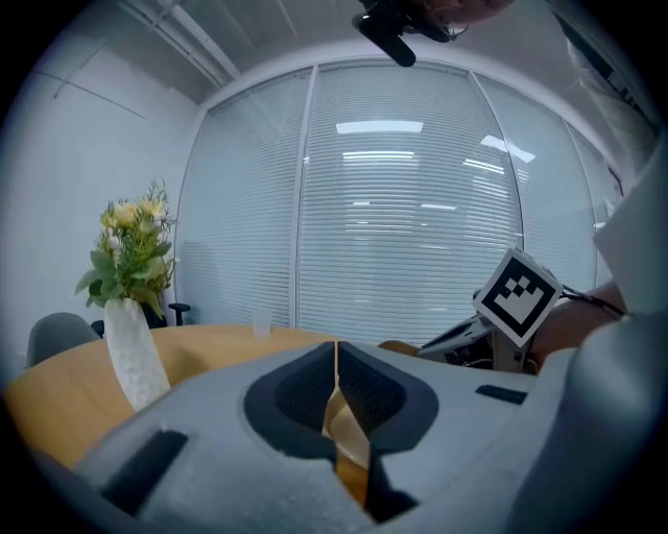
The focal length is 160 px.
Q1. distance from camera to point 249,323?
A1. Its depth is about 0.785m.

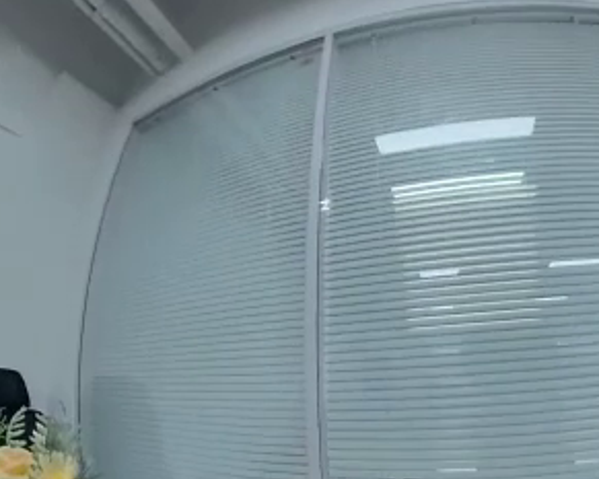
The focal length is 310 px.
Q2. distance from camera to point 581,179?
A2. Its depth is about 0.589m.

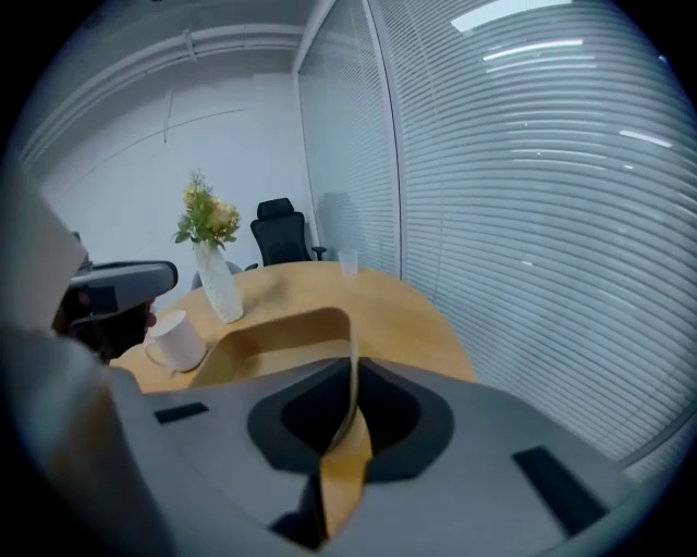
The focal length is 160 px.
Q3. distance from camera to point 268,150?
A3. Its depth is about 1.281m.

